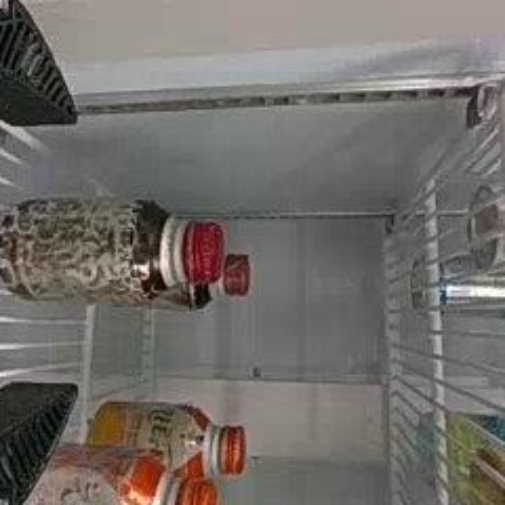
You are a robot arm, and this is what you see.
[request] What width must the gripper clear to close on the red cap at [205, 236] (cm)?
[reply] 2.2 cm.
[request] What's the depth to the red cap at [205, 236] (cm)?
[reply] 27.3 cm.
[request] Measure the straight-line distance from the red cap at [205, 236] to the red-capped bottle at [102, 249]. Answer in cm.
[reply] 5.9 cm.
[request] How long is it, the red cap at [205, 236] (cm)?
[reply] 3.5 cm.
